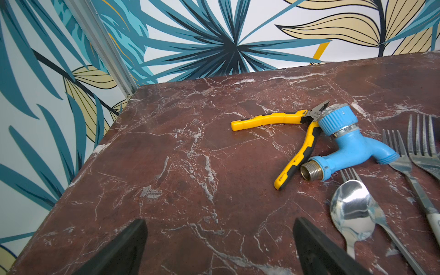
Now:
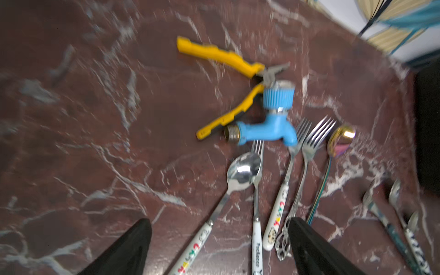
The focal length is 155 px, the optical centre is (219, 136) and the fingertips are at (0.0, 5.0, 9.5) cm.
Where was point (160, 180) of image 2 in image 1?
[257, 247]
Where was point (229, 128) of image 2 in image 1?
[304, 165]
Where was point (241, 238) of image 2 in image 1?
out of view
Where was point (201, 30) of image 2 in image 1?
[244, 113]
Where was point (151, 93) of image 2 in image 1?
[223, 166]
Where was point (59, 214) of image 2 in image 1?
out of view
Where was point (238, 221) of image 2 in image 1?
out of view
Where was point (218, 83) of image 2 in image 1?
[273, 139]
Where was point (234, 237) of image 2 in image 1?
out of view
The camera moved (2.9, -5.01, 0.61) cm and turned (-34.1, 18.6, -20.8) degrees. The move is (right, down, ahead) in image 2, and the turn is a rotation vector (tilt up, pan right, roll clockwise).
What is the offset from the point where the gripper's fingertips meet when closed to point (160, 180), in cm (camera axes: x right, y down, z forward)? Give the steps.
Match in image 1: (257, 247)
Lens distortion: small
With the camera's turn undone = (257, 247) rotated by (34.1, -18.6, 20.8) degrees = (184, 138)
Disparity in y = 138 - 180 = -42 px
Pixels from centre = 138 - 136 = 2 px
Depth = (focal length * move down - pixels from centre * move ahead) / disparity = (155 * (-5.01) - 2 * 0.61) / (-42) = (-776.55 - 1.22) / (-42) = -777.77 / (-42) = 18.5 cm
Right of the camera ≈ -7.1 cm
Down from the camera ≈ 4.9 cm
From the fingertips = (right, down, depth) - fingertips = (-7.1, 4.9, 18.5) - (0.0, 5.0, 9.5) = (-7.1, -0.1, 9.0) cm
Is that point where the fingertips would close? no
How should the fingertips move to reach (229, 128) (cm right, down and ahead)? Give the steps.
Match in image 1: (304, 165)
Lens distortion: small
With the camera's turn undone = (304, 165) rotated by (34.1, -18.6, 20.8) degrees = (250, 90)
Disparity in y = 90 - 128 = -38 px
Pixels from centre = 90 - 136 = -46 px
Depth = (focal length * move down - pixels from centre * move ahead) / disparity = (155 * (-5.01) - (-46) * 0.61) / (-38) = (-776.55 - (-28.06)) / (-38) = -748.49 / (-38) = 19.7 cm
Right of the camera = (x - centre x) * depth / focal length = (229 - 219) * 19.7 / 155 = 1.3 cm
Down from the camera = (y - centre y) * depth / focal length = (128 - 136) * 19.7 / 155 = -1.0 cm
From the fingertips = (right, down, depth) - fingertips = (1.3, -1.0, 19.7) - (0.0, 5.0, 9.5) = (1.3, -6.0, 10.2) cm
Is that point where the fingertips would close? no
